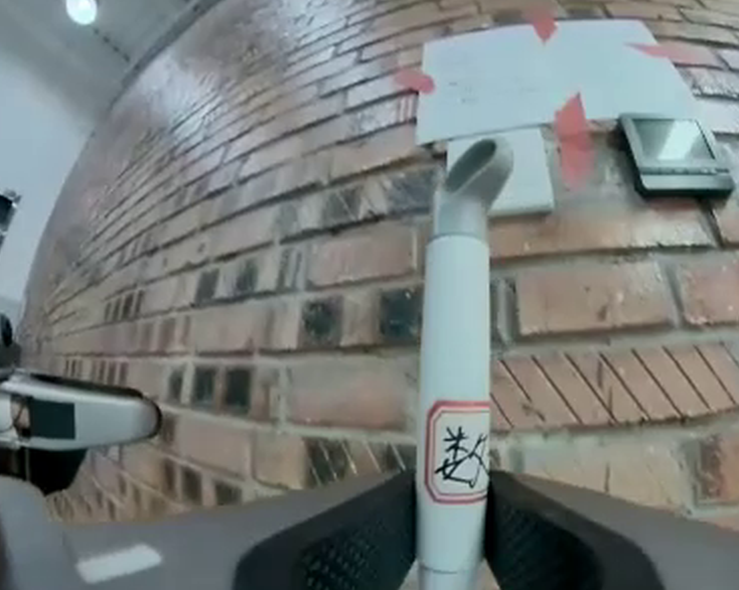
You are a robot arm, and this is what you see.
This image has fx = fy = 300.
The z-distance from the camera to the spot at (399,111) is 332 millimetres.
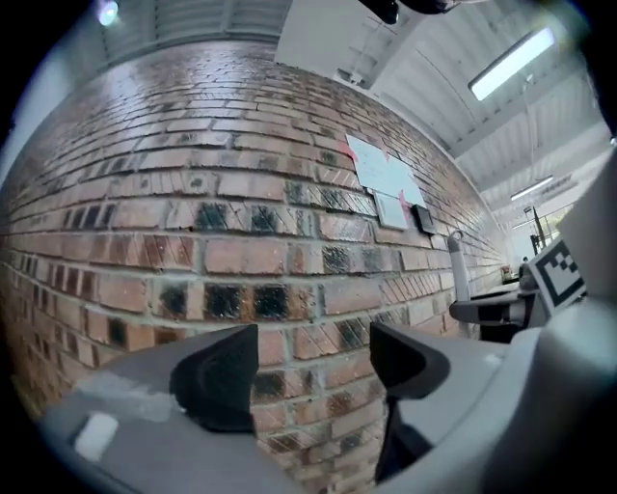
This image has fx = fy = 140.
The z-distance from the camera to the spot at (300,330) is 190 millimetres.
